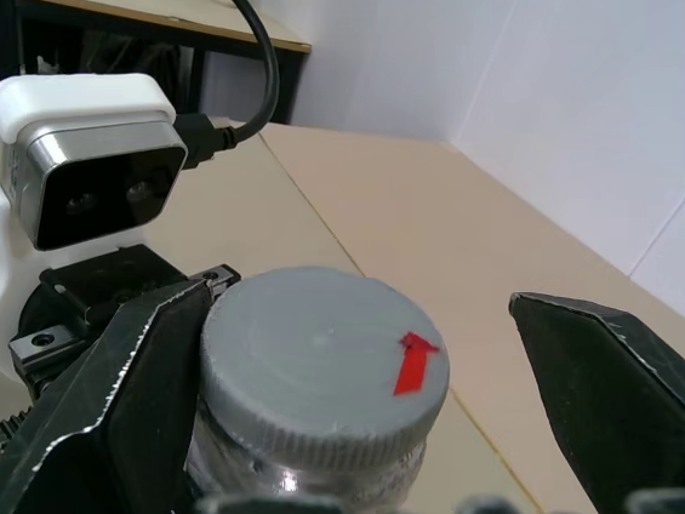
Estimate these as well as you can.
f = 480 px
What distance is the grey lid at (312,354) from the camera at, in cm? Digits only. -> 7.8
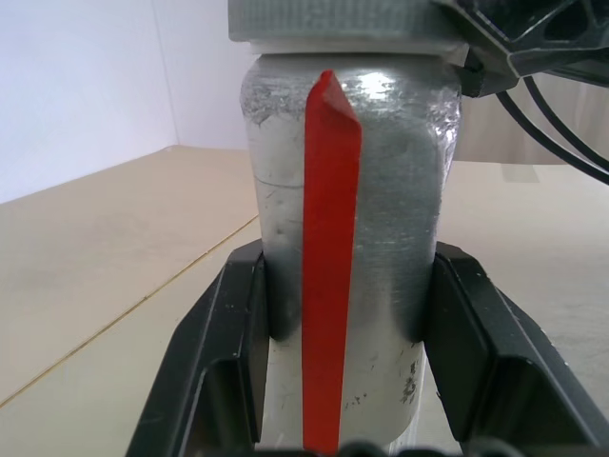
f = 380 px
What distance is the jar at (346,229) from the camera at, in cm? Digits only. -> 6.7
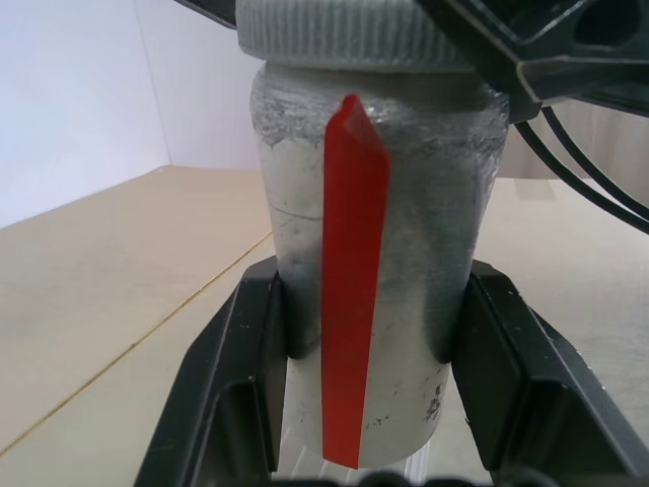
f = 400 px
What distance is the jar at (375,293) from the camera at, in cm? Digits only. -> 6.8
